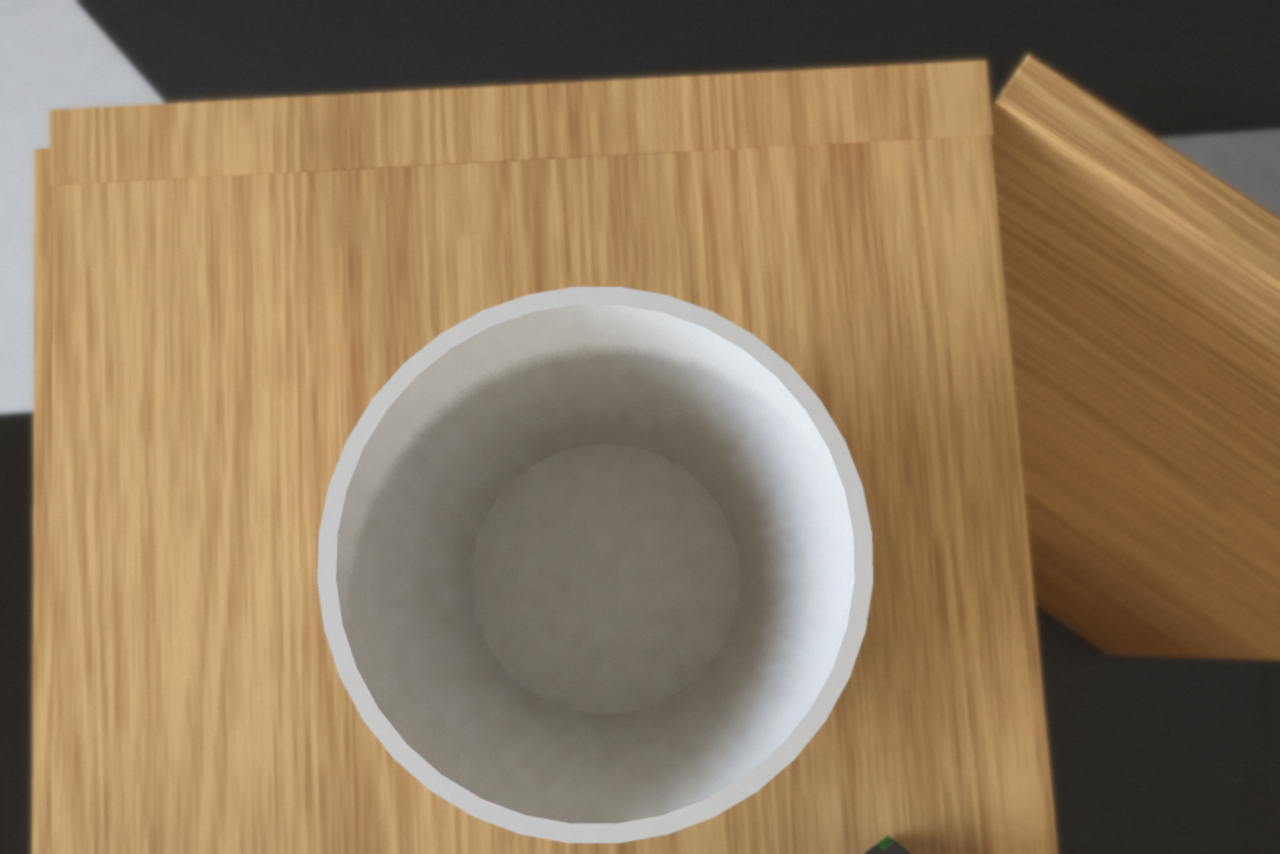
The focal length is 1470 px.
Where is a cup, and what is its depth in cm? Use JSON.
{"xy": [595, 565], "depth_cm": 30.9}
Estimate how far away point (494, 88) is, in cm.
32.8
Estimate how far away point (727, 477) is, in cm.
29.4
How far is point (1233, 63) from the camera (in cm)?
135.5
